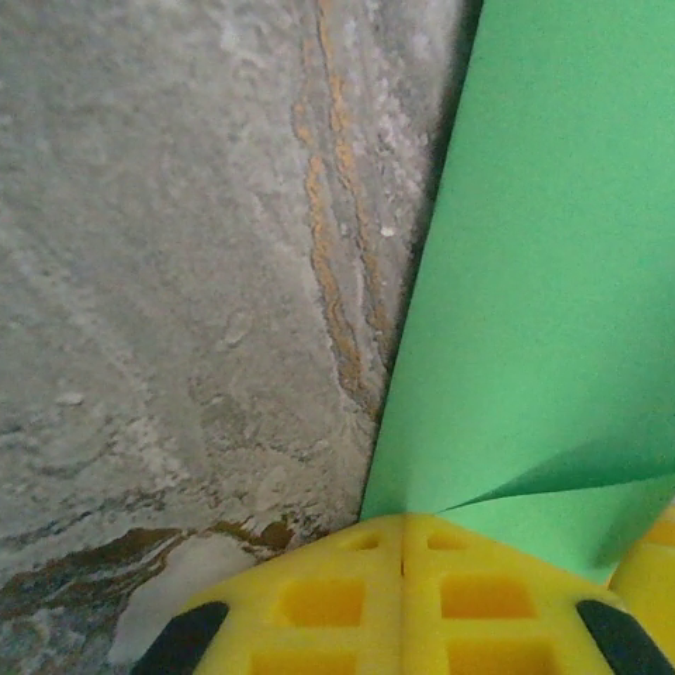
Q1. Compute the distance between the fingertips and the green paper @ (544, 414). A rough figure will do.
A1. around 4 centimetres

